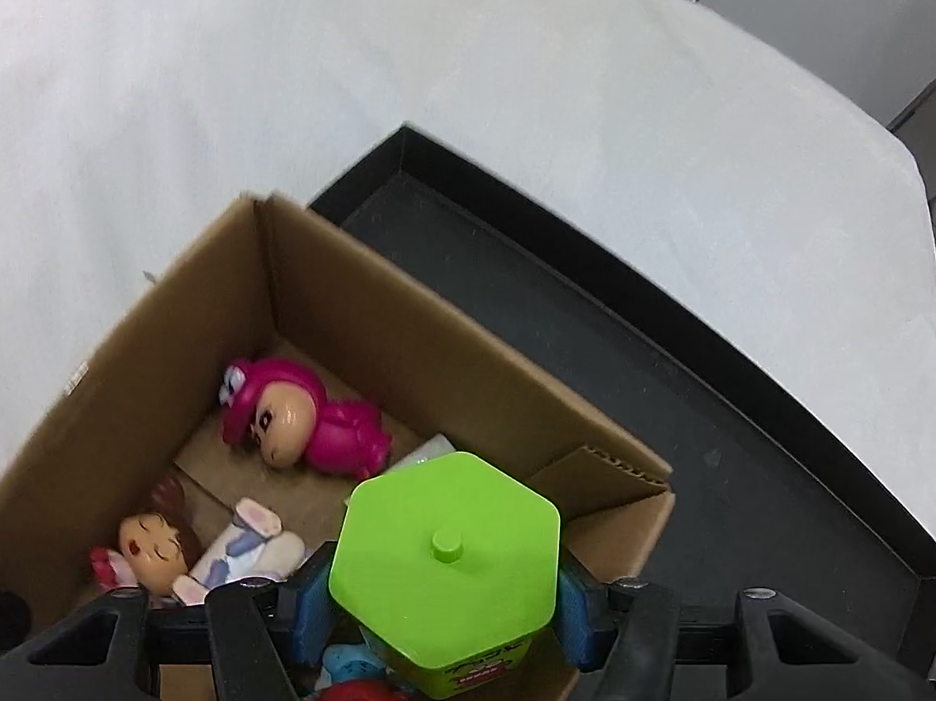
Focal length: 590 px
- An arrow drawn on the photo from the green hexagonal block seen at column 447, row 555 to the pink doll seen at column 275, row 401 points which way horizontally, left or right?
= left
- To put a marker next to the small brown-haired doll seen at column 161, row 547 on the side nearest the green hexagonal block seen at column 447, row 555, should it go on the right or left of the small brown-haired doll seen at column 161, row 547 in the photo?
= right
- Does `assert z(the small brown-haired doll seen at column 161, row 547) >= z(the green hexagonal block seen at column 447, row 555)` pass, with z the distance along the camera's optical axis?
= yes
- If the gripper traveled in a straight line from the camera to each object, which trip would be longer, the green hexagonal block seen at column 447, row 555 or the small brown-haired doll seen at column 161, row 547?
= the small brown-haired doll
